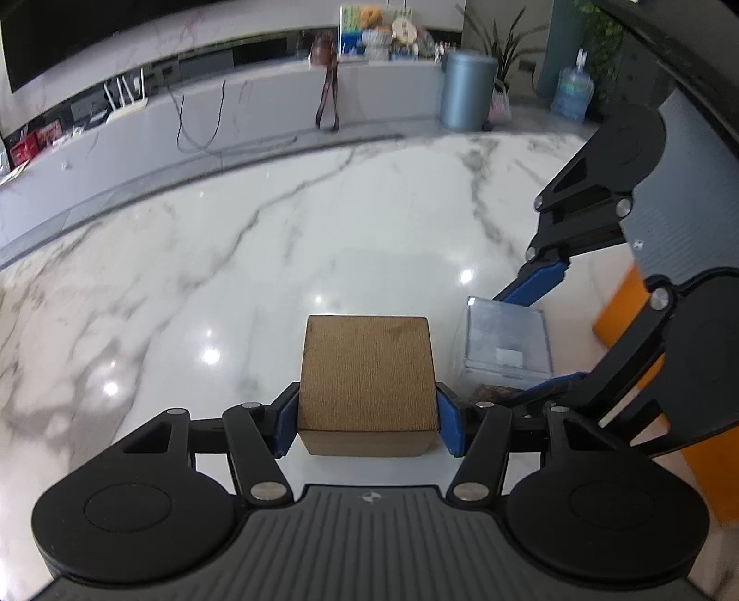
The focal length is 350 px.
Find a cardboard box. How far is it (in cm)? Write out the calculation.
Location: (367, 377)
Edge pixels: (299, 385), (435, 387)
Span in pixels = √((435 - 299)² + (387 - 385)²) = 136 px
Actual span ≈ 5.4 cm
Depth = focal length · actual span / span in pixels = 350 · 5.4 / 136 = 13.9 cm
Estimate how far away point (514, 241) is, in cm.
29.3
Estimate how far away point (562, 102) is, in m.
1.884
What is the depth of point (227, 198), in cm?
32.9
